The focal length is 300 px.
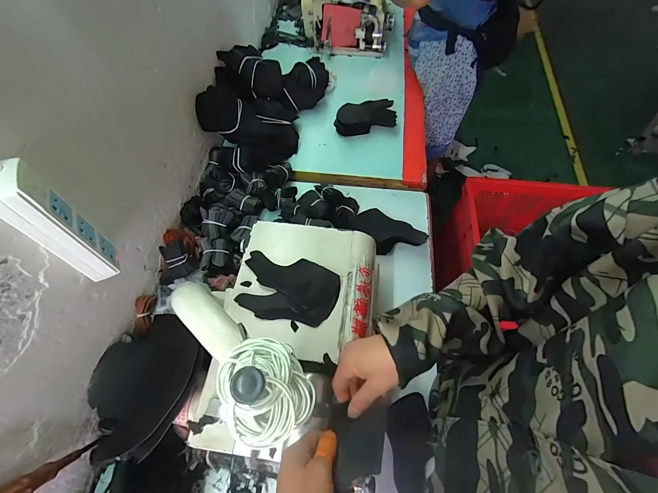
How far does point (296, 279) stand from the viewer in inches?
18.54

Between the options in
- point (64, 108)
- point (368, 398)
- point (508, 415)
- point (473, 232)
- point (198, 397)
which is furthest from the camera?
point (473, 232)

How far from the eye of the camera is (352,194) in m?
0.74

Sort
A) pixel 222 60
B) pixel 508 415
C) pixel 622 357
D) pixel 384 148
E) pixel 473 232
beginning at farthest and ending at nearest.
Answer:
pixel 473 232 → pixel 384 148 → pixel 222 60 → pixel 508 415 → pixel 622 357

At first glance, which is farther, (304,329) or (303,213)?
(303,213)

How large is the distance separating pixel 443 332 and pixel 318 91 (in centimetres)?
76.0

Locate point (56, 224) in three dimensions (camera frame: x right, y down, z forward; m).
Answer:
(-0.289, -0.023, 0.320)

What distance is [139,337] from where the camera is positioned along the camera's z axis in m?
0.51

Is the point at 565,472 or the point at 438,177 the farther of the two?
the point at 438,177

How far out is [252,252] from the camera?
1.651 feet

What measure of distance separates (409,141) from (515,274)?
777mm

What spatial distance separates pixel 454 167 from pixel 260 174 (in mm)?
1451

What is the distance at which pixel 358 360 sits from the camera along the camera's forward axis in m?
0.35

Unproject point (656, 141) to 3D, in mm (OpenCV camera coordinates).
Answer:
(1870, -602, 1722)

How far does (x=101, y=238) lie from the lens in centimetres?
39.8

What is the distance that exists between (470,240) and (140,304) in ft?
3.35

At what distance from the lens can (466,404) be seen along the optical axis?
341mm

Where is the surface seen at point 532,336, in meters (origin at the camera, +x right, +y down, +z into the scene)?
(0.236, 0.105, 0.349)

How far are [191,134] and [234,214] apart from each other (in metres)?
0.20

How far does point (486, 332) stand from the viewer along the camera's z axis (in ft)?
1.17

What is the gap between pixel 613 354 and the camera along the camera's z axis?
0.665 feet

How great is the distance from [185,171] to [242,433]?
0.58 meters

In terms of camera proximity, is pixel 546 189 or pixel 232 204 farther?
pixel 546 189
